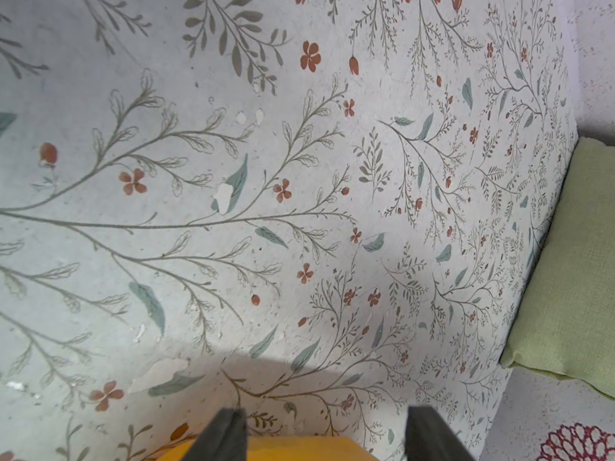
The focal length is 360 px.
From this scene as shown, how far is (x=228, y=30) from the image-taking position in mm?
184

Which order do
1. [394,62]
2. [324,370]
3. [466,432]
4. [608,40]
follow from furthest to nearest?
[466,432] > [608,40] > [324,370] > [394,62]

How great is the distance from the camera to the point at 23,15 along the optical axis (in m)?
0.137

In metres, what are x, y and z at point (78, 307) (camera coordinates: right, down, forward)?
(-0.103, 0.033, 0.171)

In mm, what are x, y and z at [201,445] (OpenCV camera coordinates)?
(-22, 43, 79)

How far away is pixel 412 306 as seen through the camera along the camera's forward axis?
0.368m

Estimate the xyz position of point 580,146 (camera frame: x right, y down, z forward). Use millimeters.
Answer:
(509, -146, 620)

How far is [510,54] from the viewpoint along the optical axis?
1.255 ft

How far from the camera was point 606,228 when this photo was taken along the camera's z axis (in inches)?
21.38

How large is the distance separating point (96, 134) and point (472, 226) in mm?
392

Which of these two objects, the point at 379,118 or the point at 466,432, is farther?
the point at 466,432

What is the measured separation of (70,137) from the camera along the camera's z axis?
0.506 feet

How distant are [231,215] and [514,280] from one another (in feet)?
1.757

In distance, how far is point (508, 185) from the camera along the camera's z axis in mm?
460

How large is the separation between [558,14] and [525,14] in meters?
0.108

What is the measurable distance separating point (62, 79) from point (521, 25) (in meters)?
0.444

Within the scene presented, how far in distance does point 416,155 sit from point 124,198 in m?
0.233

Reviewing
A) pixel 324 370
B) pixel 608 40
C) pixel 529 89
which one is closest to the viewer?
pixel 324 370

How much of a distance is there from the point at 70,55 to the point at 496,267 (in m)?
0.523

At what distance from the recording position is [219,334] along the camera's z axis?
223 mm

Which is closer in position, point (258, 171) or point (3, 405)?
point (3, 405)

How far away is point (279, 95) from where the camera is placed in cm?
21.1

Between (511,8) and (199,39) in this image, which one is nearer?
(199,39)
